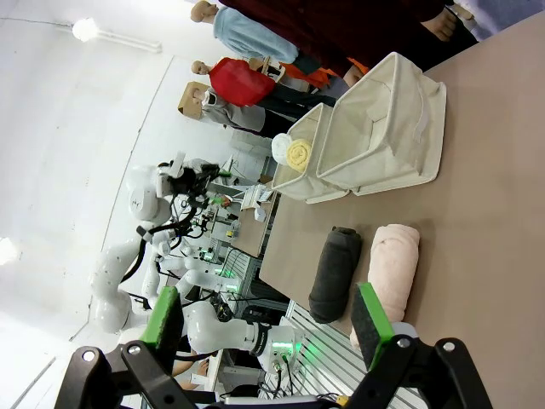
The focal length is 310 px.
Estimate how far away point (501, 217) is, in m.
0.35
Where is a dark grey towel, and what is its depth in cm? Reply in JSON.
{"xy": [328, 298], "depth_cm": 61.7}
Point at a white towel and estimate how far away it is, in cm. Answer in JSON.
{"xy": [394, 249], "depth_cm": 46.3}
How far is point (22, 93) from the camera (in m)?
3.56
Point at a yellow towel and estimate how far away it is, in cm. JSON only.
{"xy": [298, 157], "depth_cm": 77.2}
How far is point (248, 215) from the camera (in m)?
2.60
